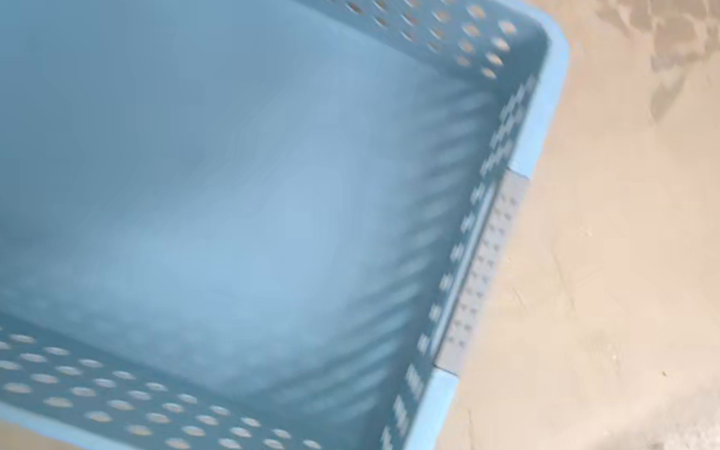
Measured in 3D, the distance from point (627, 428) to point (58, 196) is 12.3 inches.
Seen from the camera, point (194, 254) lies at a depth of 12.2 inches.
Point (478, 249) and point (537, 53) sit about 3.5 inches from each other.
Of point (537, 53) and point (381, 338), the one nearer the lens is point (537, 53).
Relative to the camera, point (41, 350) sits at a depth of 11.0 inches.
